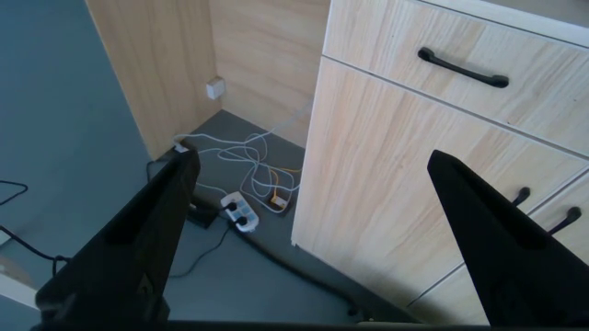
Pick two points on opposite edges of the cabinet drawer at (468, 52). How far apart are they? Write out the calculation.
True span ≈ 12.2 cm
Edges: (451, 103), (480, 20)
Span in pixels = √((480 - 451)² + (103 - 20)²) = 88 px
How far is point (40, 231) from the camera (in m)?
1.08
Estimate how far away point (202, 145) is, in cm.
133.7
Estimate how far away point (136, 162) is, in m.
1.30
